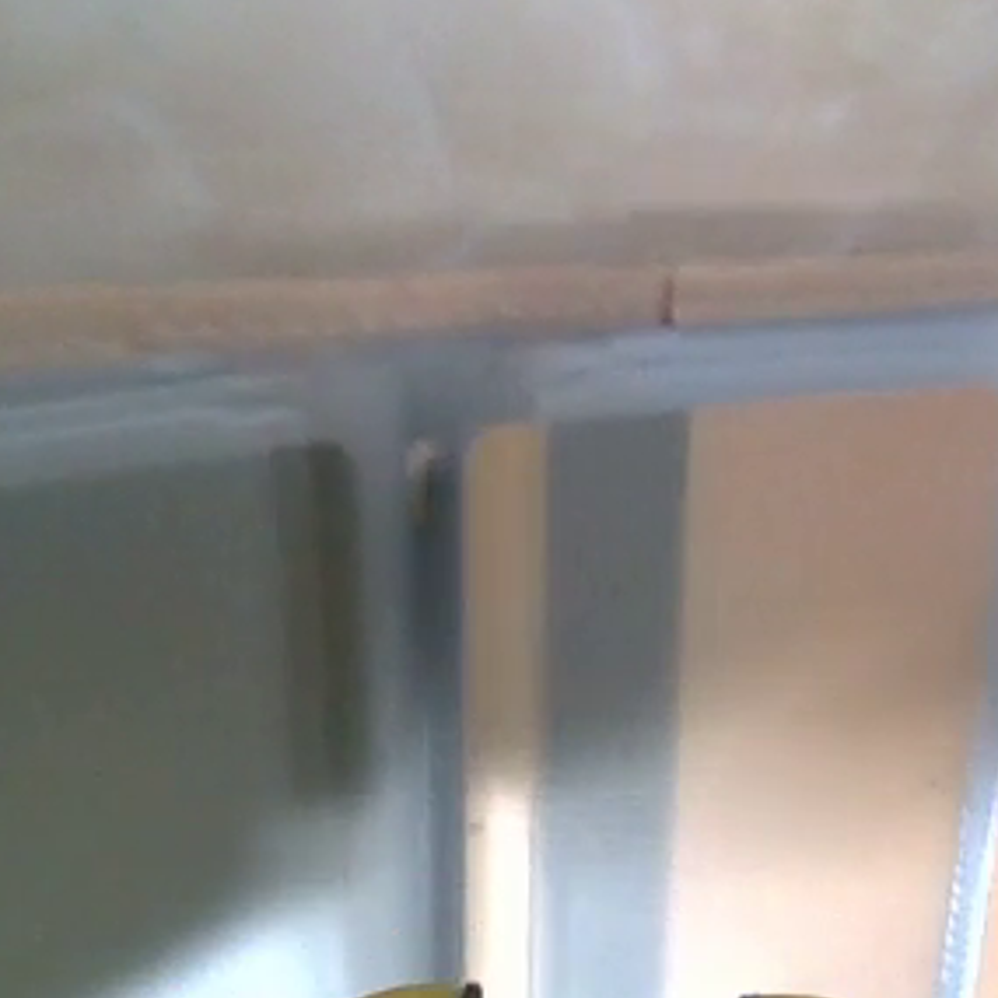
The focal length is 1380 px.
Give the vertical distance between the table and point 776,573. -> approx. 0 mm
